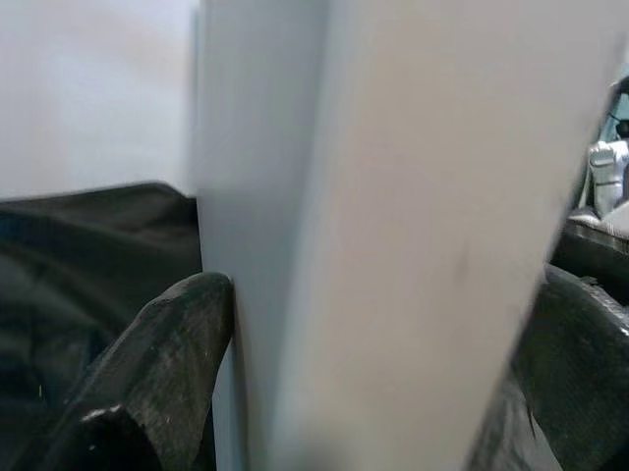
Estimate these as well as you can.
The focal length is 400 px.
[INFO] depth to point [378, 327]: 6.1 centimetres
[INFO] point [244, 354] z distance from camera: 8.9 centimetres
[INFO] camera-to-point [267, 421] distance: 7.0 centimetres
